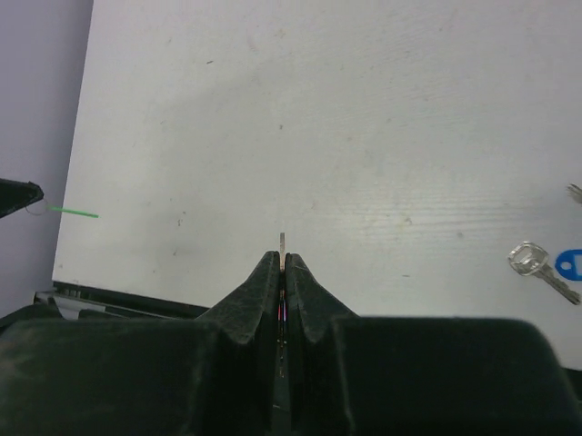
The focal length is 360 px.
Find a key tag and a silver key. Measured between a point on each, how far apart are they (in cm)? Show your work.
Key tag: pixel (566, 259), depth ≈ 25.5 cm
Silver key: pixel (528, 258), depth ≈ 26.8 cm
Offset in the image plane ≈ 1.9 cm
Depth offset = 26.8 − 25.5 = 1.3 cm
Distance = √(offset in the image plane² + depth offset²) = √(1.9² + 1.3²) = 2.3 cm
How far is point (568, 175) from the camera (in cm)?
26.3
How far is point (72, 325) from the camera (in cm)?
3.3
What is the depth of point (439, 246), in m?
0.31
